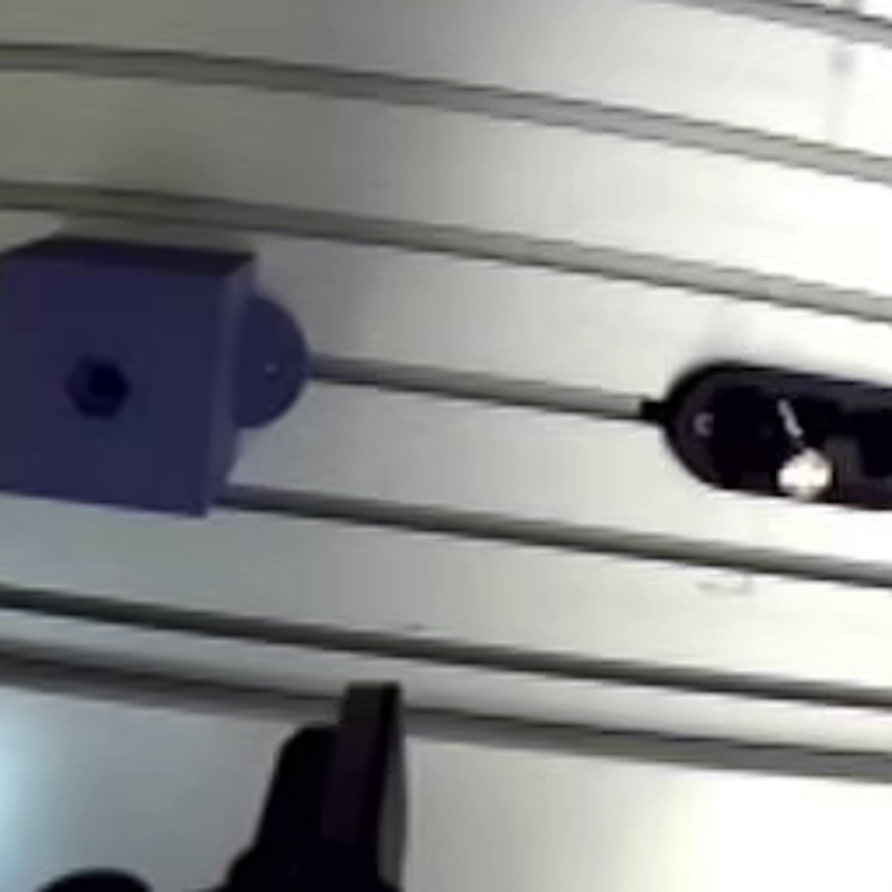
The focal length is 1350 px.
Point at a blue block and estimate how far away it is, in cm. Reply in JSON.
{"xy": [141, 351], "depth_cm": 39.1}
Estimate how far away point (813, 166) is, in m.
0.46
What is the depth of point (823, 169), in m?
0.46
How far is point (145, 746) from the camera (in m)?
0.49
